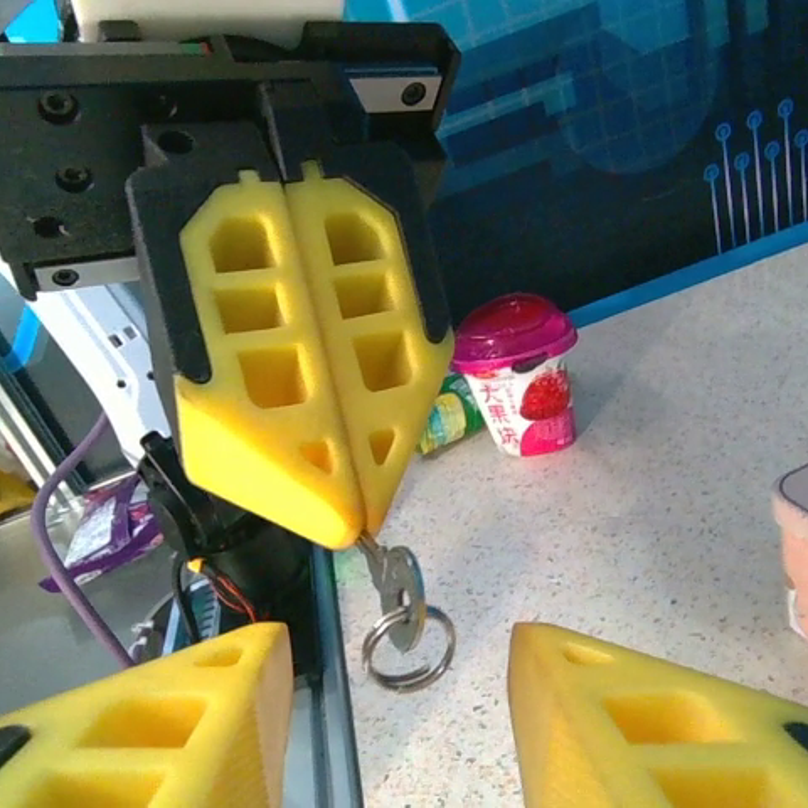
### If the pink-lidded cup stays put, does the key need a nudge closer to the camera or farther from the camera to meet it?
farther

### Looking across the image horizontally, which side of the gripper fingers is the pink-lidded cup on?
right

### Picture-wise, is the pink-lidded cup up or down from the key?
up

